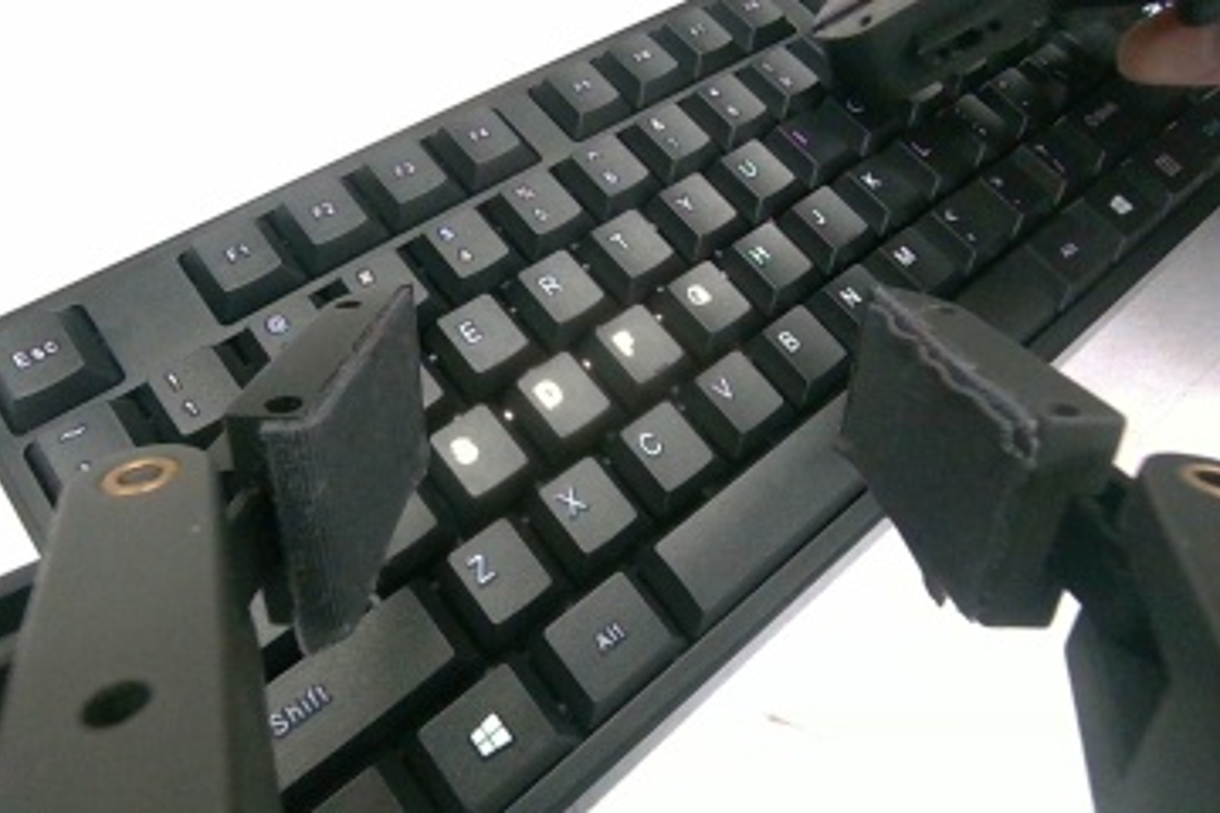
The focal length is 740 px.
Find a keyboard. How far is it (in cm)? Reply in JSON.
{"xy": [642, 218], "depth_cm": 16.1}
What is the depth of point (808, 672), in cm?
13.9
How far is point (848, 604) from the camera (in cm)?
14.6
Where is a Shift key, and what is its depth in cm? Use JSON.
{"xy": [343, 696], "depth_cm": 11.1}
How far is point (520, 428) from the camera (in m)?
0.135
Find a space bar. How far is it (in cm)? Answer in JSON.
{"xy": [767, 513], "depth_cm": 13.3}
